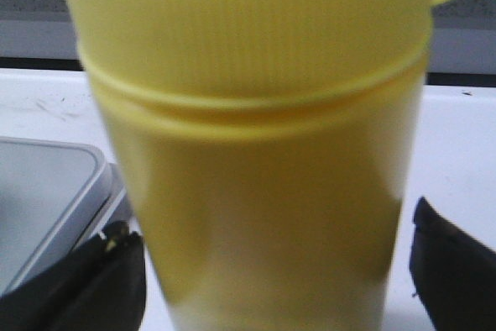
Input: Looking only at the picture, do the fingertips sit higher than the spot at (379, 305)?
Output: yes
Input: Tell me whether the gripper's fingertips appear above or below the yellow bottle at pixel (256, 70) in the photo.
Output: below
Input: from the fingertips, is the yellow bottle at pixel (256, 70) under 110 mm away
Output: yes
